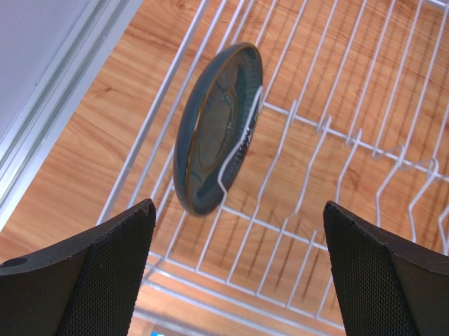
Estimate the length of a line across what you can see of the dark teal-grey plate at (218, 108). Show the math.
True span ≈ 12.1 cm
Edges: (193, 215), (239, 43)
Span in the image = sqrt((239 - 193)^2 + (215 - 43)^2) = 178 px
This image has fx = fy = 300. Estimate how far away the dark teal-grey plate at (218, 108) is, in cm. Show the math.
Distance = focal length * true span / span in the image = 300 * 12.1 / 178 = 20.4 cm
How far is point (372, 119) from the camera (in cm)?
33.2
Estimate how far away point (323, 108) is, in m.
0.328
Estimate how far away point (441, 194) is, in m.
0.327
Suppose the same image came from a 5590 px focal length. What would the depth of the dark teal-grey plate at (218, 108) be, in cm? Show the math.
Distance = focal length * true span / span in the image = 5590 * 12.1 / 178 = 380.0 cm
